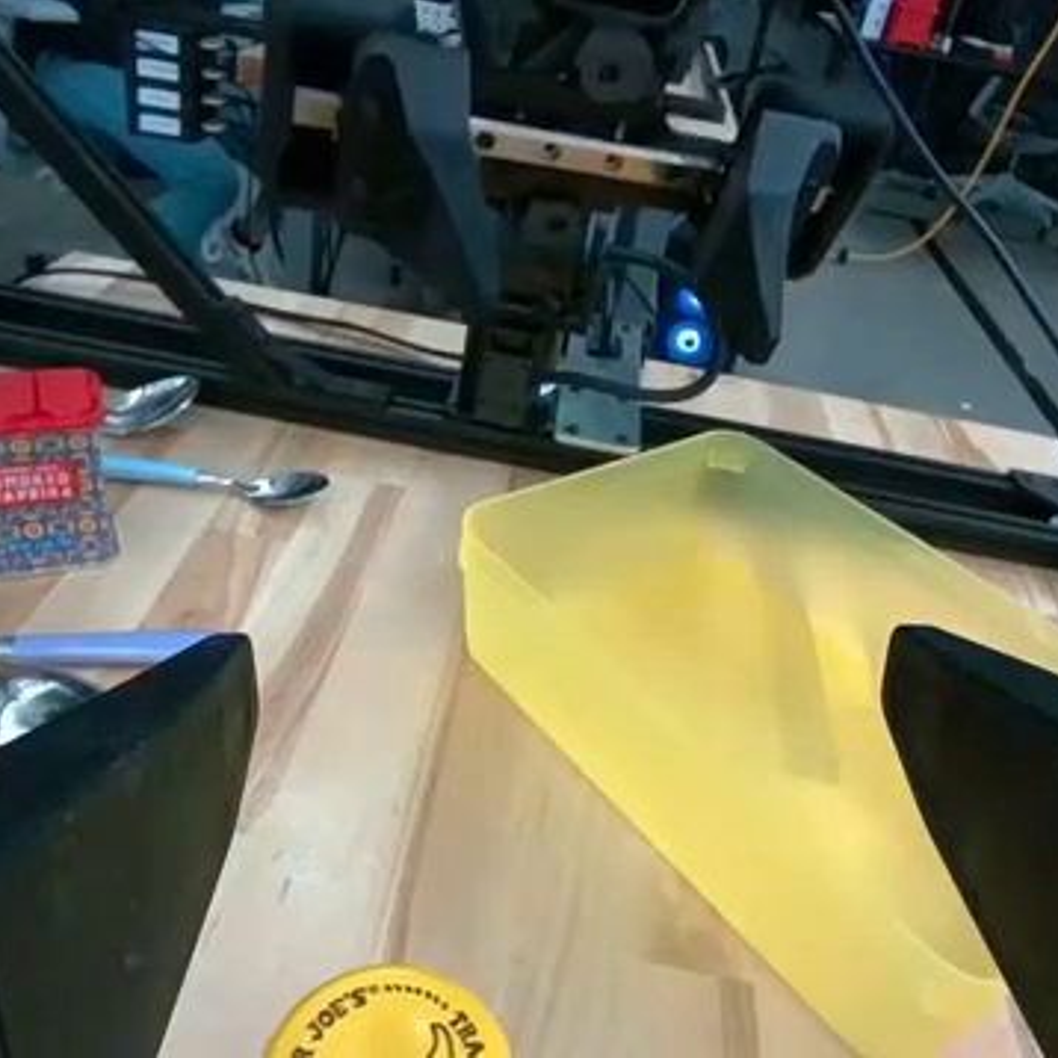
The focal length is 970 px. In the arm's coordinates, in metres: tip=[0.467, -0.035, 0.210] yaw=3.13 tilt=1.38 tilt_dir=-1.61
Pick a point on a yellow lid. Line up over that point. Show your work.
Yellow lid: pixel (385, 1012)
Where the gripper would land: below the picture
Offset right in the picture: about -0.021 m
Offset up in the picture: about 0.026 m
Picture right, in the arm's axes = (cos(yaw), sin(yaw)) = (cos(3.13), sin(3.13)) = (-1.000, 0.012)
Picture up, in the arm's axes = (-sin(yaw), cos(yaw)) = (-0.012, -1.000)
Move = offset right * picture right + offset up * picture up = -0.021 * (-1.000, 0.012) + 0.026 * (-0.012, -1.000) = (0.021, -0.026) m
Target = tip + move = (0.467, -0.035) + (0.021, -0.026) = (0.488, -0.061) m
Distance to move = sqrt(0.021^2 + (-0.026)^2) = 0.033 m
Already lined up (within 0.02 m)? 0.033 >= 0.02, so no
